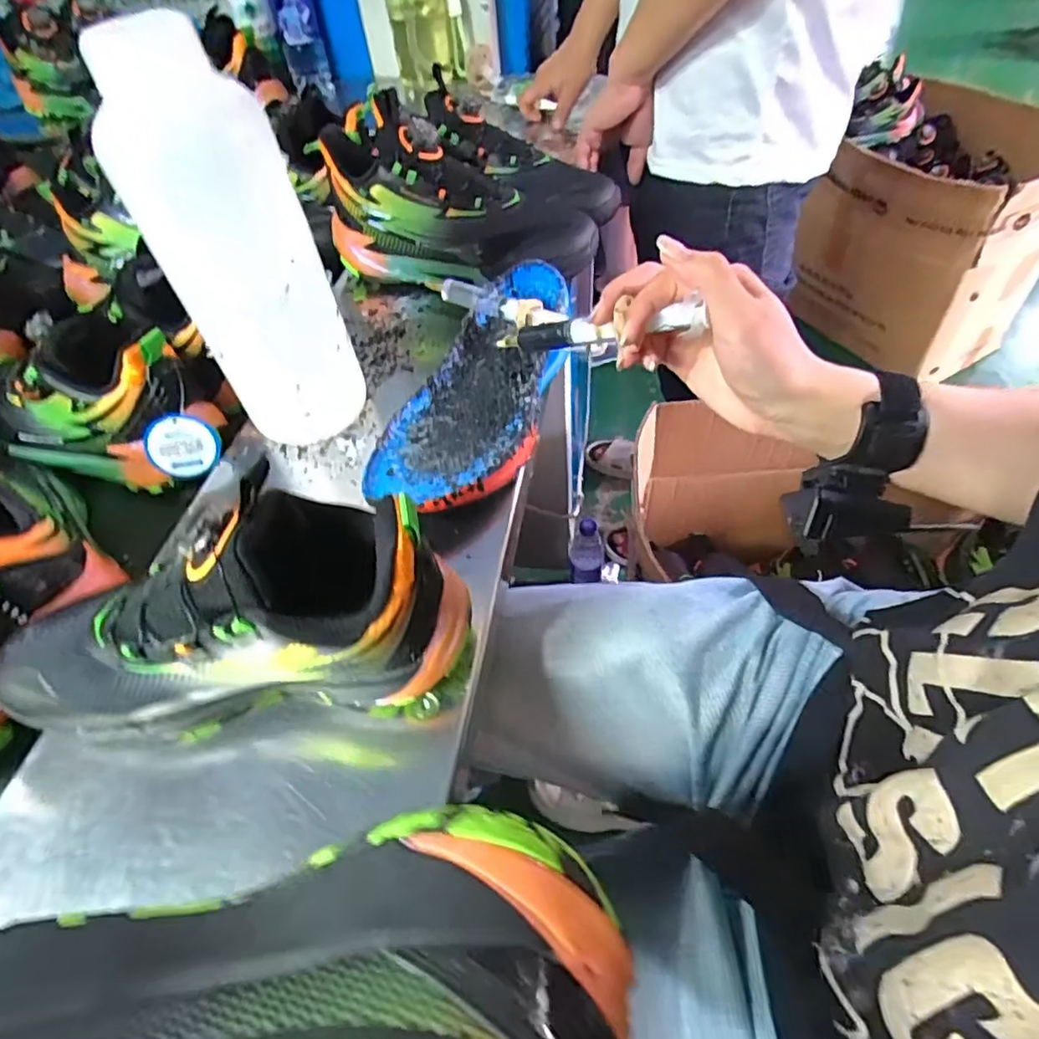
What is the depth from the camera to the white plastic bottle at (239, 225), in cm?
38.6
